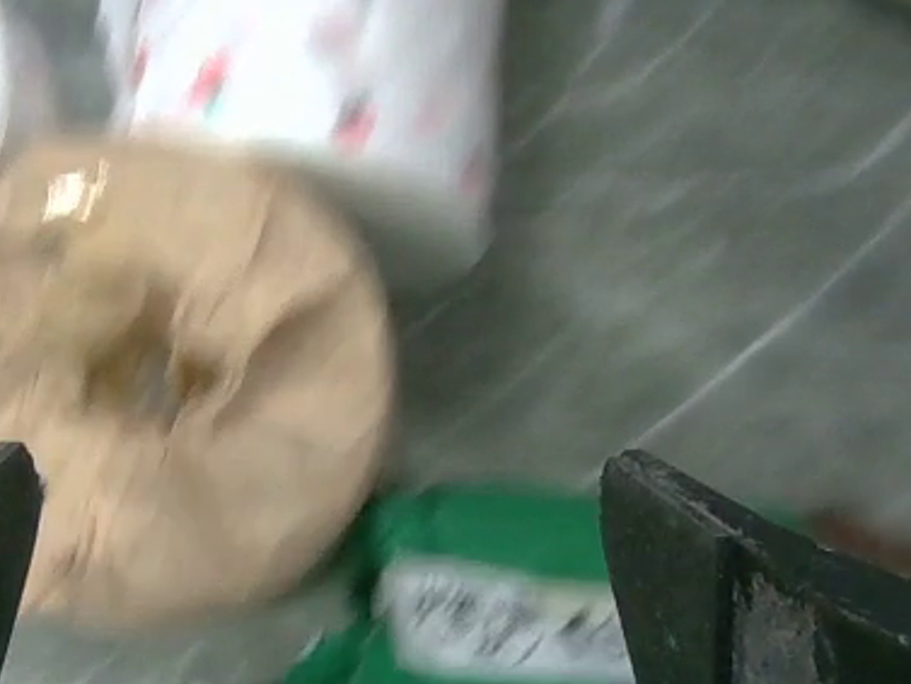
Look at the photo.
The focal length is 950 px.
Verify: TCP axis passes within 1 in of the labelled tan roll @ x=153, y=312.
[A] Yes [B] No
B
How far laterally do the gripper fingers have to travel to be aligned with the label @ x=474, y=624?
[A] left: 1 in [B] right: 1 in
B
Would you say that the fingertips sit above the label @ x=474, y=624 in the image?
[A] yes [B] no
A
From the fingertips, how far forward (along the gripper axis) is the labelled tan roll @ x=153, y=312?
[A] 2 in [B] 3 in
A
